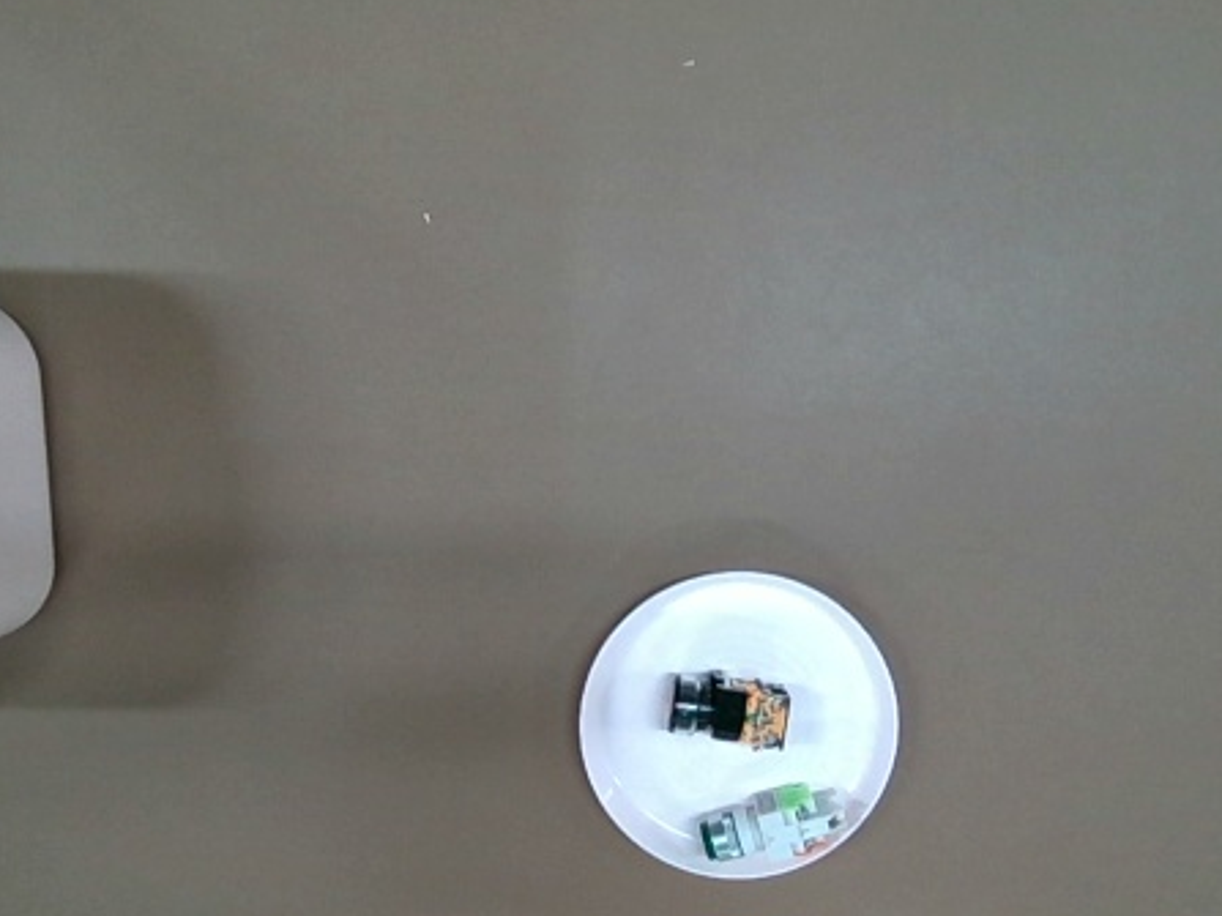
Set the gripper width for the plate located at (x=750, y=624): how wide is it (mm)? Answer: Something like 185 mm.
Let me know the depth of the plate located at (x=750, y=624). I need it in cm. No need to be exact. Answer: That's 62 cm.
